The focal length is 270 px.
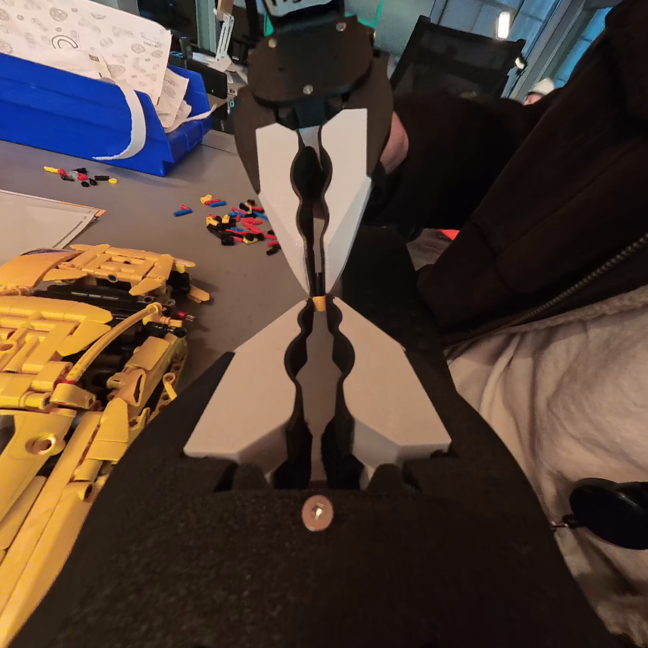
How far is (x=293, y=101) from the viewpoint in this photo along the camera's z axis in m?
0.153

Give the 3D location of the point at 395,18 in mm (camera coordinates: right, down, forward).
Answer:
(1178, -5044, 4487)

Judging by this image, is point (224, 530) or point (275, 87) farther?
point (275, 87)

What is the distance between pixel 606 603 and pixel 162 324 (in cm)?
27.7

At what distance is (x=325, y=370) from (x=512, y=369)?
0.152 m

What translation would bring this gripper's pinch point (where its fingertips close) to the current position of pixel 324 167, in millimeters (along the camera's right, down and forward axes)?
(0, -77, 6)

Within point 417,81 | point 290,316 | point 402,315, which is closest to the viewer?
point 290,316

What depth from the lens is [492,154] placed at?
26.1 cm

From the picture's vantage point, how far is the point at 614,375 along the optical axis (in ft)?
0.461

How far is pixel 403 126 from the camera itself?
22.7cm

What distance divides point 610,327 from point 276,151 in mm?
213

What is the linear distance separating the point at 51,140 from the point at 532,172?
1.859 feet

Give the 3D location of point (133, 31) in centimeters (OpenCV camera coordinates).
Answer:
(-28.9, -44.2, 41.1)

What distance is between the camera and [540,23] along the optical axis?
4.464m

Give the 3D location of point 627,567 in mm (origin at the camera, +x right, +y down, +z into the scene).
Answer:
(158, 127, 142)

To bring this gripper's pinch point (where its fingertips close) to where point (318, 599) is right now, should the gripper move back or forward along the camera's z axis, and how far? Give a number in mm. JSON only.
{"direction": "back", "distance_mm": 112}

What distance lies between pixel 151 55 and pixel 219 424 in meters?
0.600

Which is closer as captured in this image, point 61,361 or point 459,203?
point 61,361

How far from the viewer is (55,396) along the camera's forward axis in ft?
0.398

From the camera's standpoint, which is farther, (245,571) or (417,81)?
(417,81)

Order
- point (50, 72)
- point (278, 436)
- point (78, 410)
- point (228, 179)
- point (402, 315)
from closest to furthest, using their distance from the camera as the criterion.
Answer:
point (278, 436) → point (78, 410) → point (402, 315) → point (50, 72) → point (228, 179)

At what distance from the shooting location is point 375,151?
0.142m

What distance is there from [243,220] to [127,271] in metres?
0.192

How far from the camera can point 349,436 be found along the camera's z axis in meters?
0.072

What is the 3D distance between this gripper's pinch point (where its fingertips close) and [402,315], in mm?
159

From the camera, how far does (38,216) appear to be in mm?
287

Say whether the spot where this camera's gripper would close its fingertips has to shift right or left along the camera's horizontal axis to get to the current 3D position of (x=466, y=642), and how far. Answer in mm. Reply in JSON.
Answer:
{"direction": "right", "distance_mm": 19}
